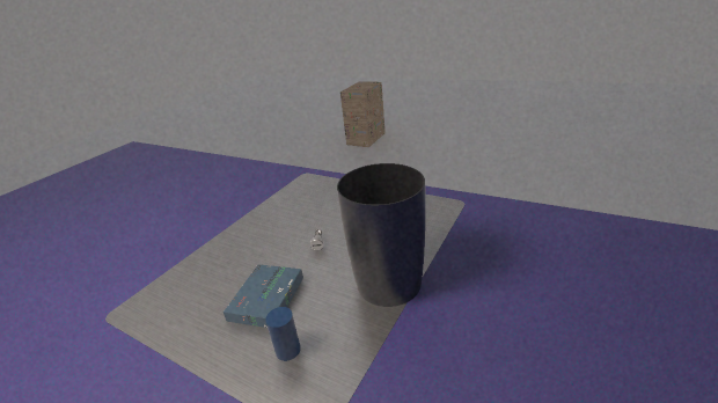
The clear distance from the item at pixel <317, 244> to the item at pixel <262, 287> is 0.055 metres.
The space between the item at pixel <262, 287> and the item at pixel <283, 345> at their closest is 0.021 metres.
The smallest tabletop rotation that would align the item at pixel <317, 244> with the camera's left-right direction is 89 deg.
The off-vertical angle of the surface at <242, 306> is 90 deg.
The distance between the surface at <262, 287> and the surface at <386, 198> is 0.184 metres.
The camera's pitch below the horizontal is 30 deg.
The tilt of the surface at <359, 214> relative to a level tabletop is 90 deg.
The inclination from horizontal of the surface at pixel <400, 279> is 85 deg.
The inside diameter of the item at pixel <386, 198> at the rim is 0.090 metres.
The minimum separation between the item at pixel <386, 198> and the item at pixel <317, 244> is 0.074 metres.
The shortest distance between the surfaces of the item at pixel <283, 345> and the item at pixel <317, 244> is 0.151 metres.
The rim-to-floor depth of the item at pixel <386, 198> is 0.136 metres.
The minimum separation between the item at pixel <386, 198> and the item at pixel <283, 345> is 0.085 metres.
